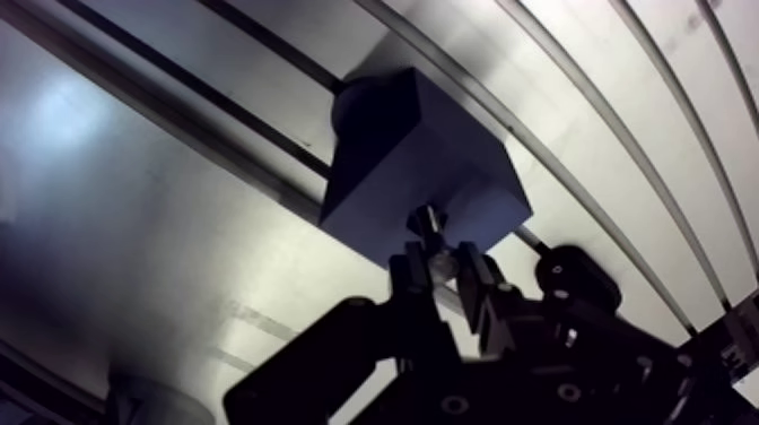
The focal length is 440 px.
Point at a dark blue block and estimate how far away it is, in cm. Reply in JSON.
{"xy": [420, 157], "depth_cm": 18.3}
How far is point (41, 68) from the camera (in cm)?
21.5
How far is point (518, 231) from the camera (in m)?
0.301
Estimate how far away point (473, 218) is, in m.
0.200
